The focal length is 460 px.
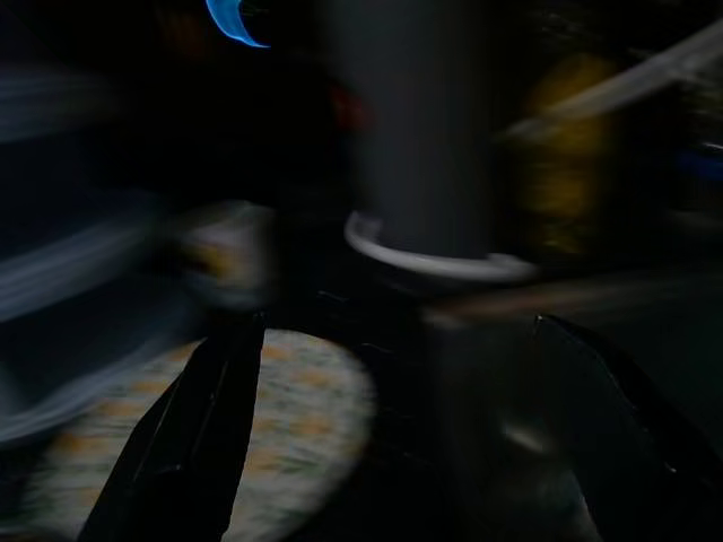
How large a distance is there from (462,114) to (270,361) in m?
0.239

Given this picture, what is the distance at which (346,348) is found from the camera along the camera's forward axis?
0.362 meters

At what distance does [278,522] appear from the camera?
0.712ft

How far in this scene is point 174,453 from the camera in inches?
2.56

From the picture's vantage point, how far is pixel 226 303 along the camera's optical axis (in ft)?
1.404

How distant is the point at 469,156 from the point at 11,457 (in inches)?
14.97

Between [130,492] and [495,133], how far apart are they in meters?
0.342

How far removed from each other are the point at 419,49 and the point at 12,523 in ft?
1.281

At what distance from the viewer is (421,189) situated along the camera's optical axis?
1.162 ft

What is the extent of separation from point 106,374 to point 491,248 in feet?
1.055

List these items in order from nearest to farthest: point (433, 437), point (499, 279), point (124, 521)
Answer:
point (124, 521) → point (433, 437) → point (499, 279)

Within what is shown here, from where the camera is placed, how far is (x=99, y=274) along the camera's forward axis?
327mm

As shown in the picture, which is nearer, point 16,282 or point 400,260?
point 16,282

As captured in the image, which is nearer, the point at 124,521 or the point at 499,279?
the point at 124,521

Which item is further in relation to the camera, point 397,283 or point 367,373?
point 397,283

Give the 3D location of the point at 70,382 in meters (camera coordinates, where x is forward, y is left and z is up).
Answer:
(0.330, 0.215, -0.090)

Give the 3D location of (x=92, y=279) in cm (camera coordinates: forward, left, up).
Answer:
(32.1, 19.3, -1.4)

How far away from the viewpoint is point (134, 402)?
13.23 inches

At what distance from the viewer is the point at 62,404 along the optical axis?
0.322m

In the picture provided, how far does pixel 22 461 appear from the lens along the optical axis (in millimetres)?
304

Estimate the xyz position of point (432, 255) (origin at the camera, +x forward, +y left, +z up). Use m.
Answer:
(0.371, -0.056, 0.004)

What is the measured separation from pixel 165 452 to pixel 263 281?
14.45 inches

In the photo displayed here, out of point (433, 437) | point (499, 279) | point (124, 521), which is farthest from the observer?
point (499, 279)
